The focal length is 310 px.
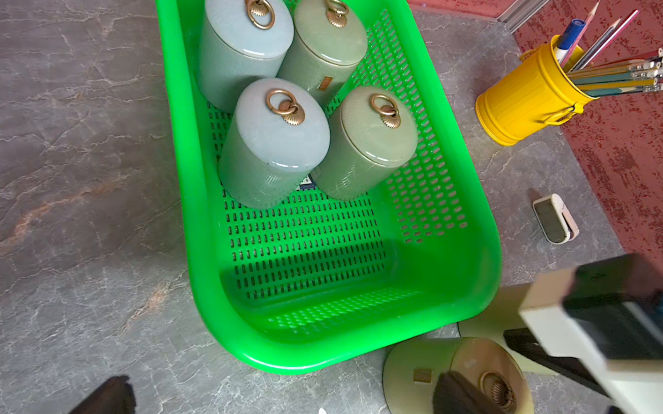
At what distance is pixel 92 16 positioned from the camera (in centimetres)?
28.9

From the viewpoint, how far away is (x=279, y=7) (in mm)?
276

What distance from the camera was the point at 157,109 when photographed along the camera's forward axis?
0.29m

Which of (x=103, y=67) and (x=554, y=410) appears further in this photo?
(x=554, y=410)

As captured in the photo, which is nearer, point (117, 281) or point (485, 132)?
point (117, 281)

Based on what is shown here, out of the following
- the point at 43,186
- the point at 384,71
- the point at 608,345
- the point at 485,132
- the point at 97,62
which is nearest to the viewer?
the point at 608,345

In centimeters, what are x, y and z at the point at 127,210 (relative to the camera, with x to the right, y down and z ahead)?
(-17.6, 0.3, 24.8)

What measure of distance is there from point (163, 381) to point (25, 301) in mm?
114

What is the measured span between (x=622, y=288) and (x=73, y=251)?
0.33 meters

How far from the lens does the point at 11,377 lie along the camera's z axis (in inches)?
7.05

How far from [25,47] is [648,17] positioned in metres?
0.87

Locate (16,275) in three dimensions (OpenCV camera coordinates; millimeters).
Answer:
(-230, 47, 196)

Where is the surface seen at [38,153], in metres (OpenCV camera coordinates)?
(-0.243, -0.042, 0.227)

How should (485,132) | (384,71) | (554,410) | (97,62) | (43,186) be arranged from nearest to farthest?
(43,186)
(97,62)
(384,71)
(554,410)
(485,132)

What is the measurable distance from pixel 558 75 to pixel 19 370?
62.3cm

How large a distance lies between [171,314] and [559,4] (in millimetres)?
850

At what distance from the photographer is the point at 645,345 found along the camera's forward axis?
0.486 ft

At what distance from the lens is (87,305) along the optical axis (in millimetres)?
213

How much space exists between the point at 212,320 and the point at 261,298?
0.11 m

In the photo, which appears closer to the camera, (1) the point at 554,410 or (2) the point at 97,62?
(2) the point at 97,62

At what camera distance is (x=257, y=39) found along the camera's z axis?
0.26 metres

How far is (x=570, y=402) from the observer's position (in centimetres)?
42.3

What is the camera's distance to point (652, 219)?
63.0 cm
